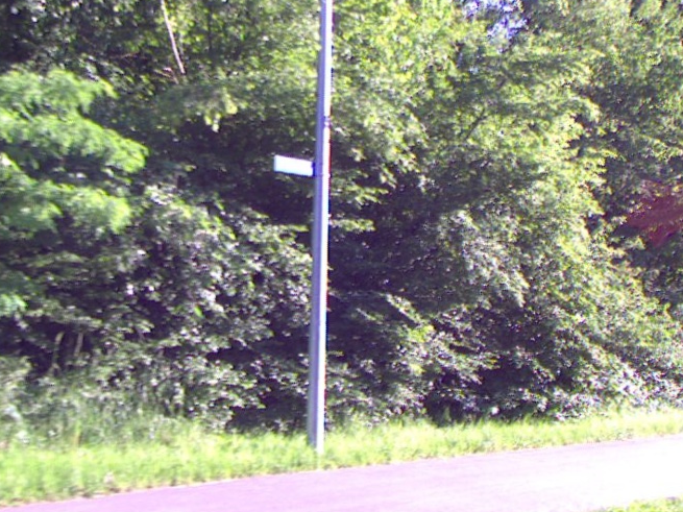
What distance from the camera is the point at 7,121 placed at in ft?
31.1

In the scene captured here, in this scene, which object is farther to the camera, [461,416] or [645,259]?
[645,259]

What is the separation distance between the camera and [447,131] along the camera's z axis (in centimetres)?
1492

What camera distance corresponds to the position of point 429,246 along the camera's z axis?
561 inches

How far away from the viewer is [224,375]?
12.0 metres

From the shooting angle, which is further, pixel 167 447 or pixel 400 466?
pixel 400 466

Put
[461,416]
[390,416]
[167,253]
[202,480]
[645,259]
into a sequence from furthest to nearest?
[645,259]
[461,416]
[390,416]
[167,253]
[202,480]

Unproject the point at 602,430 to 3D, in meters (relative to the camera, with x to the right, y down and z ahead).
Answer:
(3.62, 2.39, 15.37)

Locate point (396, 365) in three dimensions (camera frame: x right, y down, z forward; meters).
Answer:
(0.71, 1.41, 14.05)

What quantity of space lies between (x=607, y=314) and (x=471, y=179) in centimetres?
291

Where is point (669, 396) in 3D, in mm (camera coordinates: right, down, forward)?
(5801, 2482, 19753)

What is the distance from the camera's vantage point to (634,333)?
54.3 ft

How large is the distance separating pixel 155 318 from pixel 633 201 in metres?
12.4

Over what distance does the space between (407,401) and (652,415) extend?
517 centimetres

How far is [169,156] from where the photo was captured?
11011 mm

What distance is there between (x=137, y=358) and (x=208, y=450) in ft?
6.15

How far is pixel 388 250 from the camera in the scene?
48.9 feet

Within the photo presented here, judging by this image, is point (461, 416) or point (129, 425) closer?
point (129, 425)

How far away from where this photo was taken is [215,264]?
11174mm

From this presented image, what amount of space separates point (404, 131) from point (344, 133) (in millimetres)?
1150

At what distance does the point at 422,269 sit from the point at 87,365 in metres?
5.18

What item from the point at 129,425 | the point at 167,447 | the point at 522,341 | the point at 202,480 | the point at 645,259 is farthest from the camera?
the point at 645,259

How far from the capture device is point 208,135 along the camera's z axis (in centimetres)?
1334
